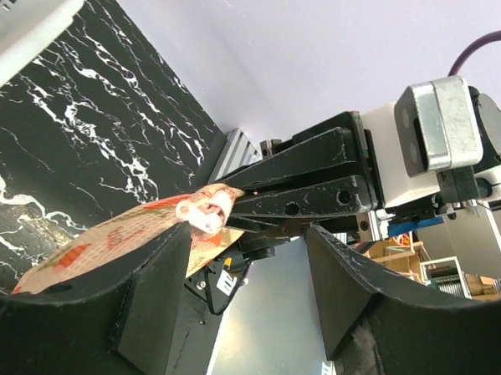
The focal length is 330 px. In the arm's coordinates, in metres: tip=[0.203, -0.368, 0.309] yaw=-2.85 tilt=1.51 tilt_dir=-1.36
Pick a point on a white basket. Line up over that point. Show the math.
White basket: at (28, 15)
Where the gripper would land: (204, 246)
Gap right in the picture ≈ -0.111 m
Gap up in the picture ≈ 0.308 m
Picture right, in the arm's axes = (cos(yaw), sin(yaw)) = (cos(-2.85), sin(-2.85)) = (-0.958, -0.287)
Picture up, in the arm's axes = (-sin(yaw), cos(yaw)) = (0.287, -0.958)
Move = gap right × picture right + gap up × picture up = -0.111 × (-0.958, -0.287) + 0.308 × (0.287, -0.958) = (0.195, -0.263) m
Goal = tip + move = (0.203, -0.368) + (0.195, -0.263) = (0.398, -0.631) m
Distance to move = √(0.195² + (-0.263)²) = 0.327 m
Already lined up (within 0.02 m)? 0.327 ≥ 0.02, so no
